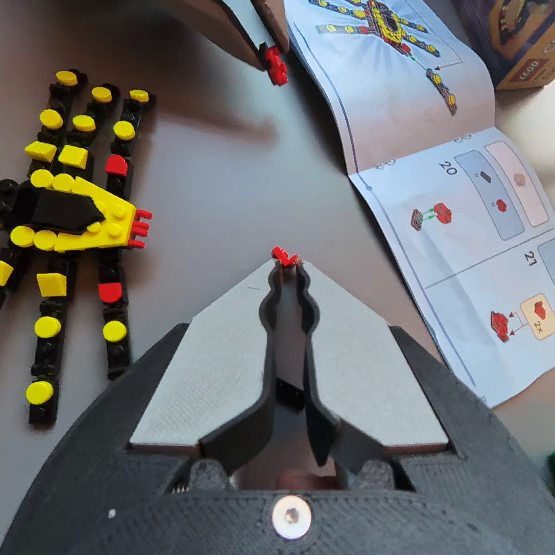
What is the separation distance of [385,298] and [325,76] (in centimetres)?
11.8

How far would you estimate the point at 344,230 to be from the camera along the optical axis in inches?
6.58

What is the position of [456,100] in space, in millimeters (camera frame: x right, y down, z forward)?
(102, -99, 185)

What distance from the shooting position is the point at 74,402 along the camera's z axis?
0.428 ft

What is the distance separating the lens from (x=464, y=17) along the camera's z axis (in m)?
0.22

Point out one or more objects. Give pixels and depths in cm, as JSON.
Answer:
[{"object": "grey desk", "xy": [222, 141], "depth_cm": 17.3}, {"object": "open booklet", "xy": [490, 242], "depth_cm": 17.0}]

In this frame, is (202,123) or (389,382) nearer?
(389,382)

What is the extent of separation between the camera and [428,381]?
0.247ft

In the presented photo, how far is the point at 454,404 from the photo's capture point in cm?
6.9

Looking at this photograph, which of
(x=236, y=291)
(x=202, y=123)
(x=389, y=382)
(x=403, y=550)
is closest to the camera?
(x=403, y=550)

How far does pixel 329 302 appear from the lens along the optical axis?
0.10m

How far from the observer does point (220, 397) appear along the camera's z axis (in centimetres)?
7.3

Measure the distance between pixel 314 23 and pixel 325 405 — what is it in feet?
0.66

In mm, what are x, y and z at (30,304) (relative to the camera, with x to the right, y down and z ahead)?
(-102, 12, 139)

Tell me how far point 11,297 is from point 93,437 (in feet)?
0.35

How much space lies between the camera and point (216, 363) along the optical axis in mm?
82

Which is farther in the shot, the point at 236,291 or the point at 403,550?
the point at 236,291

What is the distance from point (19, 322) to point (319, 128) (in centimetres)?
17.0
